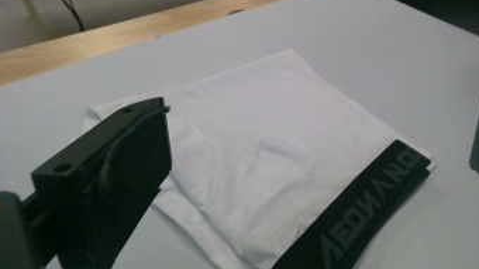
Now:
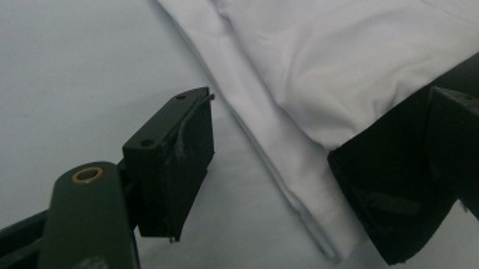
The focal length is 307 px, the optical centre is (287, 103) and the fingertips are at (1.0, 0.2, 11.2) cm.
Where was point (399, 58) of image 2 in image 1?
[299, 211]
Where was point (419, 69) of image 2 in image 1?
[309, 213]
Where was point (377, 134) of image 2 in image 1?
[290, 259]
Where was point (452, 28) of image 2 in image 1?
[325, 184]
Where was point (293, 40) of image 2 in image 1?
[241, 215]
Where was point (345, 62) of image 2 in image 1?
[271, 221]
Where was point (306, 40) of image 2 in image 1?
[248, 213]
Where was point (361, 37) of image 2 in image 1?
[277, 204]
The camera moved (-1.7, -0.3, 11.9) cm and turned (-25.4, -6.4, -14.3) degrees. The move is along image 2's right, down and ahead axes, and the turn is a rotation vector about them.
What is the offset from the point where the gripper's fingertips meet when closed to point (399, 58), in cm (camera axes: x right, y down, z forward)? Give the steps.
In image 1: (299, 211)
Lens distortion: small
Without the rotation = (299, 211) rotated by (25.4, 6.4, 14.3) degrees = (323, 76)
Parallax in x = 323 - 399 = -76 px
Pixels from centre = 323 - 287 = 36 px
Depth = (focal length * move right - pixels from centre * move ahead) / parallax = (307 * (-1.7) - 36 * 11.9) / (-76) = (-521.9 - 428.4) / (-76) = -950.3 / (-76) = 12.5 cm
Right of the camera = (x - centre x) * depth / focal length = (399 - 287) * 12.5 / 307 = 4.6 cm
Down from the camera = (y - centre y) * depth / focal length = (58 - 103) * 12.5 / 307 = -1.8 cm
Offset = (right, down, depth) - fingertips = (4.6, -1.8, 12.5) - (1.0, 0.2, 11.2) = (3.6, -2.0, 1.3) cm
Between the fingers? no
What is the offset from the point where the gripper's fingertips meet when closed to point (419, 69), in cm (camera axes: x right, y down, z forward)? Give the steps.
In image 1: (309, 213)
Lens distortion: small
Without the rotation = (309, 213) rotated by (25.4, 6.4, 14.3) degrees = (332, 80)
Parallax in x = 332 - 419 = -87 px
Pixels from centre = 332 - 287 = 45 px
Depth = (focal length * move right - pixels from centre * move ahead) / parallax = (307 * (-1.7) - 45 * 11.9) / (-87) = (-521.9 - 535.5) / (-87) = -1057.4 / (-87) = 12.2 cm
Right of the camera = (x - centre x) * depth / focal length = (419 - 287) * 12.2 / 307 = 5.2 cm
Down from the camera = (y - centre y) * depth / focal length = (69 - 103) * 12.2 / 307 = -1.4 cm
Offset = (right, down, depth) - fingertips = (5.2, -1.4, 12.2) - (1.0, 0.2, 11.2) = (4.2, -1.6, 1.0) cm
Between the fingers? maybe
